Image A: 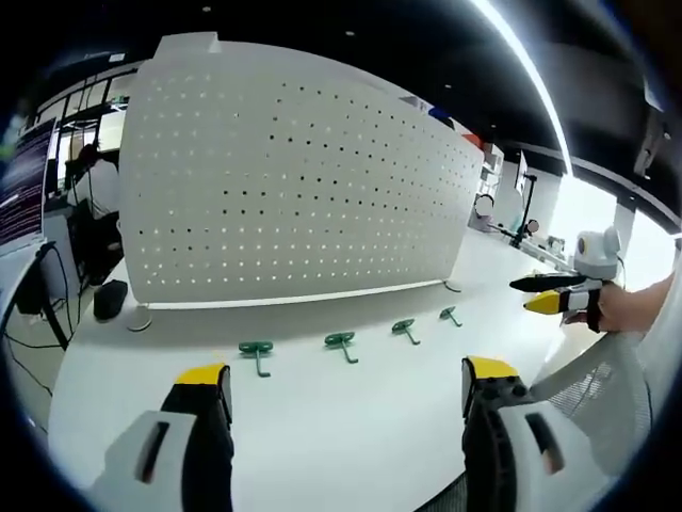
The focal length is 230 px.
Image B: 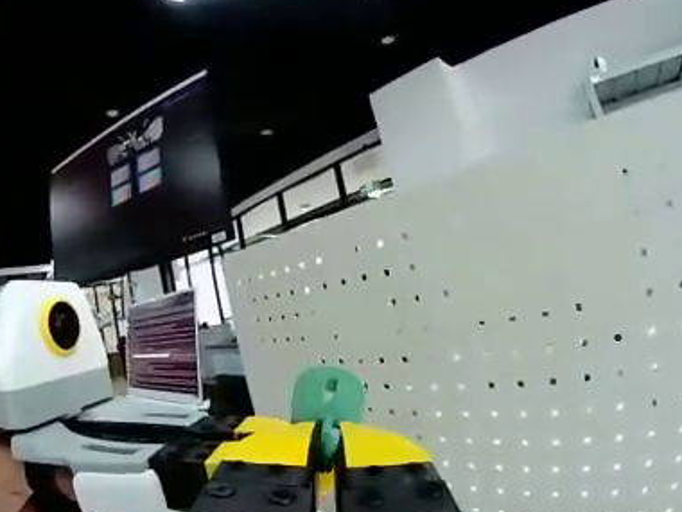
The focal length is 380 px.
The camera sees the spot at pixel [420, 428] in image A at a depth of 0.19 m.
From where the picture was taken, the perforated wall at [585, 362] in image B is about 0.22 m away.
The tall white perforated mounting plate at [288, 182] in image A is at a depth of 0.29 m.
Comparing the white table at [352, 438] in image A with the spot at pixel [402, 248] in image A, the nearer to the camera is the white table at [352, 438] in image A.
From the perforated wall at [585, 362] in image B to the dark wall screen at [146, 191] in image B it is 0.77 m.
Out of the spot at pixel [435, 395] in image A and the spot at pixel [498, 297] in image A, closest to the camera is the spot at pixel [435, 395] in image A.
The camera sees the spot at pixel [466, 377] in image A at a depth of 0.09 m.
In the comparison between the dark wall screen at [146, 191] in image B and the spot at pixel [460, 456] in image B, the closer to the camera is the spot at pixel [460, 456] in image B.
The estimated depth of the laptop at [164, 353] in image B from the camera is 0.77 m.
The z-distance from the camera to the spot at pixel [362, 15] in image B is 2.28 m.
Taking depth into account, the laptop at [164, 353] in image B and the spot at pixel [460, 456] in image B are 0.69 m apart.
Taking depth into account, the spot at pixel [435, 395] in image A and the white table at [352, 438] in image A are 0.13 m apart.
